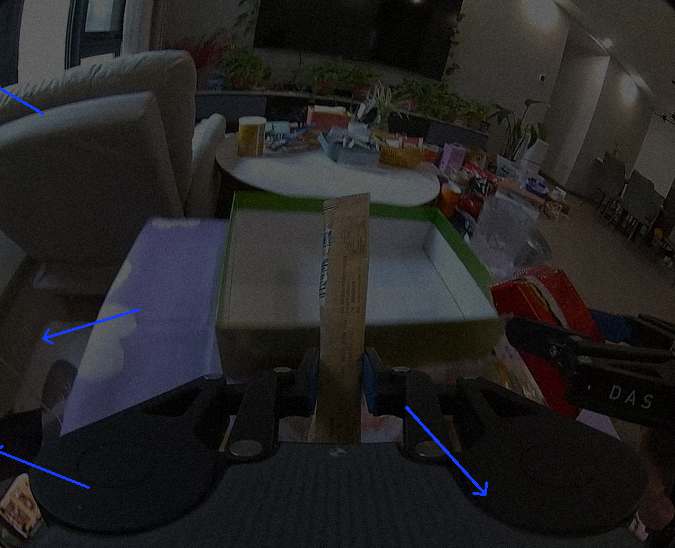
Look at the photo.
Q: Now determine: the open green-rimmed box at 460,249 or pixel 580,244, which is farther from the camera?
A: pixel 580,244
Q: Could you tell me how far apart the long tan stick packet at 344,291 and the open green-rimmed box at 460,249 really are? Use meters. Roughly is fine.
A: around 0.29 m
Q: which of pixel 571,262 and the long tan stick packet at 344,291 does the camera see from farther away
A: pixel 571,262
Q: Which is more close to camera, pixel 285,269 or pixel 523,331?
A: pixel 523,331
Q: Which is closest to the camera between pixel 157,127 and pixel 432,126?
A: pixel 157,127
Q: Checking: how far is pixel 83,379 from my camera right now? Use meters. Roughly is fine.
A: around 0.20 m
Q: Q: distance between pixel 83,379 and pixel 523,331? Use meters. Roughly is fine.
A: around 0.33 m
